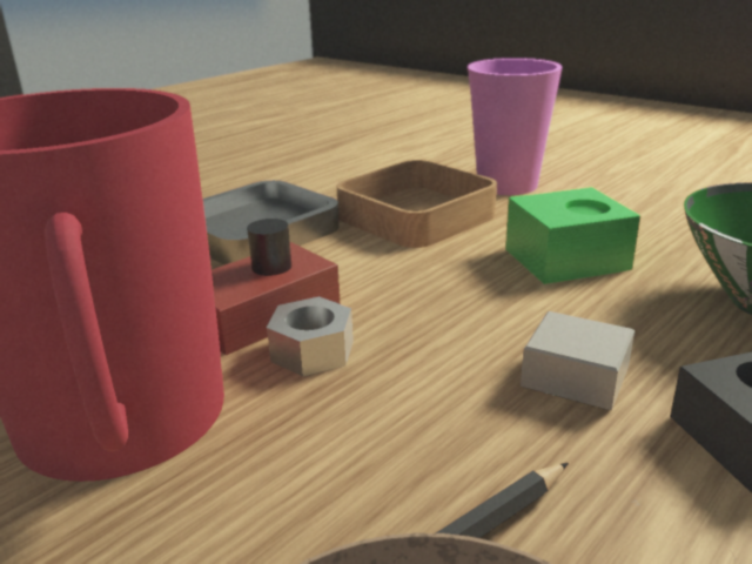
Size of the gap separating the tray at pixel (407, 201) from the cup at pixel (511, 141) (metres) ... 0.028
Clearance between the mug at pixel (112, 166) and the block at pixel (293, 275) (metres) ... 0.012
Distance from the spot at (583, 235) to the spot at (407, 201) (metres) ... 0.168
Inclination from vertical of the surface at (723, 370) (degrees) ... 90
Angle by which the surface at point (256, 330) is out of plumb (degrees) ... 0
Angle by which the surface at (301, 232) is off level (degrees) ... 90
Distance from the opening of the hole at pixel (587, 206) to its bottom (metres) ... 0.005
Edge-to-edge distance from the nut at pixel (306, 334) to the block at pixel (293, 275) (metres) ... 0.007
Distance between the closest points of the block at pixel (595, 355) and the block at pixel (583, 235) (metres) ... 0.072
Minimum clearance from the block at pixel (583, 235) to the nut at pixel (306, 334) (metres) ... 0.128
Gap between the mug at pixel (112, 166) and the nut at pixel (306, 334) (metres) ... 0.026
